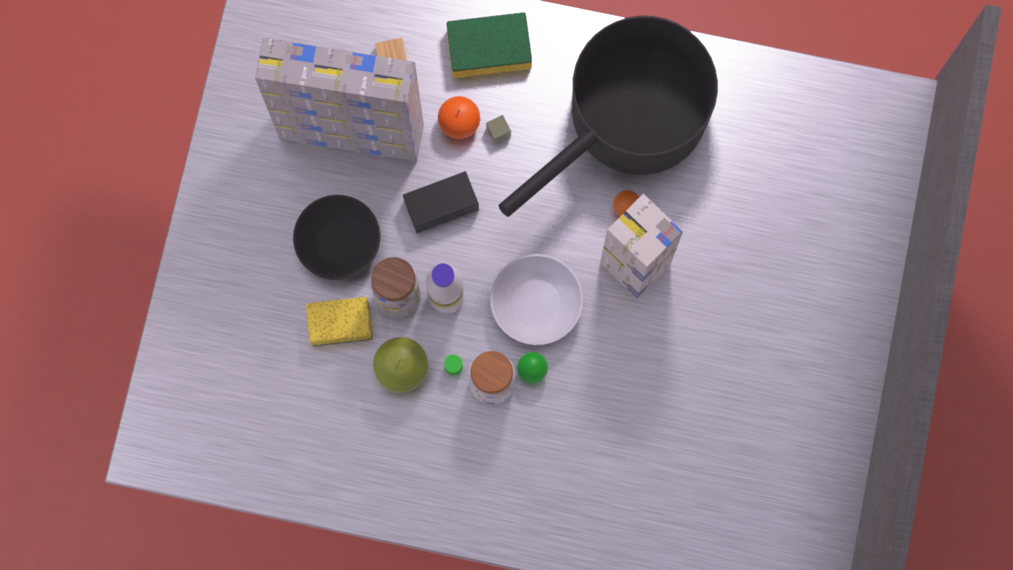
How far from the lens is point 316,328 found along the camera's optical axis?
2809 mm

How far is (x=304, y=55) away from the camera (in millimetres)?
2618

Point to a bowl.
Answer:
(336, 237)

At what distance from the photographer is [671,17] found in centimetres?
363.5

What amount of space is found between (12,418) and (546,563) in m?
1.16

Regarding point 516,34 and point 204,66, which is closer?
point 516,34

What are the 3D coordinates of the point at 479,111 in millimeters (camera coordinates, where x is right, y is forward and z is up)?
(-38, 2872, 244)

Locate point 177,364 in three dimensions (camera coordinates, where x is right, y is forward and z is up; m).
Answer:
(-0.456, 2.834, -0.110)

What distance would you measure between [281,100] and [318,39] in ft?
0.86

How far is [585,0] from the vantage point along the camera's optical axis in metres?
3.64

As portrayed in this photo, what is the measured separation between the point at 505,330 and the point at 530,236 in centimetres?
14.8

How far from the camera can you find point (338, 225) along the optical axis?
2.87 m

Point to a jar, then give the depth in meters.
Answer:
(491,377), 2.733 meters

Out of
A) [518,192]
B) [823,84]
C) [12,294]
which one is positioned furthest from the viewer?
[12,294]

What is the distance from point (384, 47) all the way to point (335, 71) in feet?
0.99

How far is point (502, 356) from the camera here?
8.986 feet

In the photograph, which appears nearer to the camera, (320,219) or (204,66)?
(320,219)

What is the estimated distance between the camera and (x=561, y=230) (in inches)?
113.07

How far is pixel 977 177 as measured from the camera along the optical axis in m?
3.58
